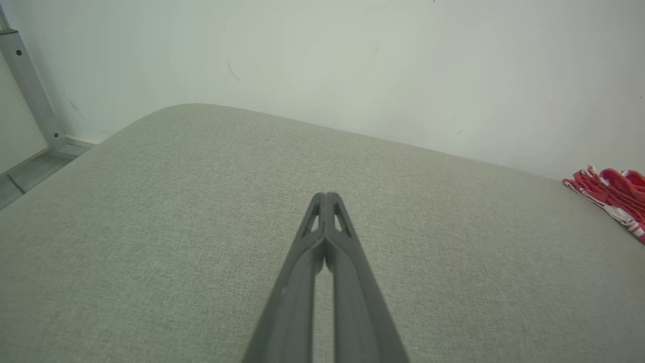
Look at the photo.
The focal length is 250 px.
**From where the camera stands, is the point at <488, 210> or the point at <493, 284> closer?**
The point at <493, 284>.

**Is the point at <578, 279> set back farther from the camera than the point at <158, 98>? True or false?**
False.

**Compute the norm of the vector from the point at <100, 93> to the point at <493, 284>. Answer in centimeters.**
88.8 cm.

